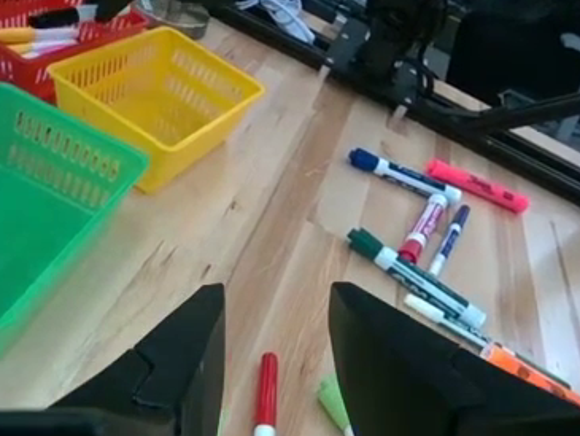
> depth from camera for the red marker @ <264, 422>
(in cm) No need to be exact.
28 centimetres.
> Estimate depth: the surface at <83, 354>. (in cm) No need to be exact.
27 centimetres.
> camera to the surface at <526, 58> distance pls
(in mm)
2204 millimetres.
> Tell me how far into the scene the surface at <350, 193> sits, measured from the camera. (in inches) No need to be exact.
19 inches.
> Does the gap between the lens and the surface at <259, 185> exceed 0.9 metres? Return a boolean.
False
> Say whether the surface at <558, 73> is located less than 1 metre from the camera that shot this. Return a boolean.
False
